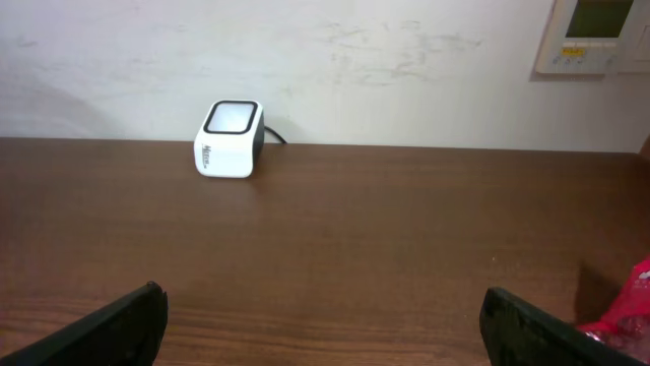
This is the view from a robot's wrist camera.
What's the camera's distance to the scanner at pixel (229, 137) in mm? Answer in a sentence.
It's about 491 mm away.

Estimate how far from the lens the point at (383, 349) is. In mm, please. Answer in a sentence.
Its depth is about 265 mm.

Tell me which of the point at (74, 113) and the point at (177, 257) sits nearer to the lens. Tell me briefly.
Going with the point at (177, 257).

depth from camera for the point at (490, 181)
In mm, please. Answer in a sentence.
It's about 514 mm away.

How far is the point at (587, 51) to the scanner at pixel (229, 137) in mm? Tell me briefly.
About 601 mm, straight-line.

Tell which is farther away: the point at (558, 195) or the point at (413, 121). Answer in a sentence.
That's the point at (413, 121).

